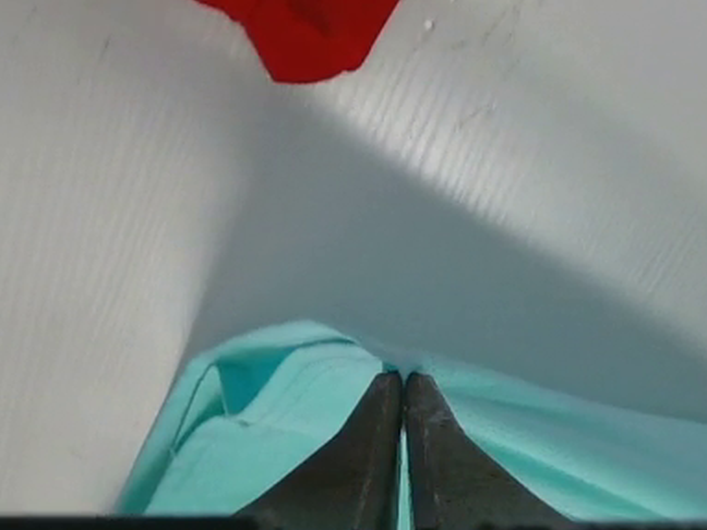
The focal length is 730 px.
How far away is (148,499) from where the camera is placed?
343 mm

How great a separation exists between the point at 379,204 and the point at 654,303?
0.505 feet

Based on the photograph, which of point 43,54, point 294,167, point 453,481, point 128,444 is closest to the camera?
point 453,481

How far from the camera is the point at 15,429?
32.3 centimetres

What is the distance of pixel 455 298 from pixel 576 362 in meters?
0.079

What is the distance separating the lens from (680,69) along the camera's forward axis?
1.018 feet

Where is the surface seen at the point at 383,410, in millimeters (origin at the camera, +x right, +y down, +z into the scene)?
(5, 23, 116)

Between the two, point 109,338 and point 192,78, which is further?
point 109,338

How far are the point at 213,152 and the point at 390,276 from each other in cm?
9.2

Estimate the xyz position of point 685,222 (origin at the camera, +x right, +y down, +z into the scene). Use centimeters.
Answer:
(16.1, -2.1, 34.0)

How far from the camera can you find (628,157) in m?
0.322

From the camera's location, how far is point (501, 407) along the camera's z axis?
35.3cm

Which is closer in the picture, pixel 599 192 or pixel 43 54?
pixel 43 54

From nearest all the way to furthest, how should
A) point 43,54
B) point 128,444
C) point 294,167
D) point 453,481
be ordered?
point 453,481 < point 43,54 < point 294,167 < point 128,444

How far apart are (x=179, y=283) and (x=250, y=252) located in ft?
0.105

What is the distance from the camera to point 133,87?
0.916 ft

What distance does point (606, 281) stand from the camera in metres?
0.345

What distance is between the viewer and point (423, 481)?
0.087 m

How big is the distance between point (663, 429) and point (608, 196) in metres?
0.140

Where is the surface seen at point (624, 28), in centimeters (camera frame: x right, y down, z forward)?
(11.4, -9.9, 30.0)

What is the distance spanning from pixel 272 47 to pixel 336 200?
0.229 ft

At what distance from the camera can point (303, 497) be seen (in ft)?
0.268

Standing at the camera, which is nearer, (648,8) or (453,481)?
(453,481)
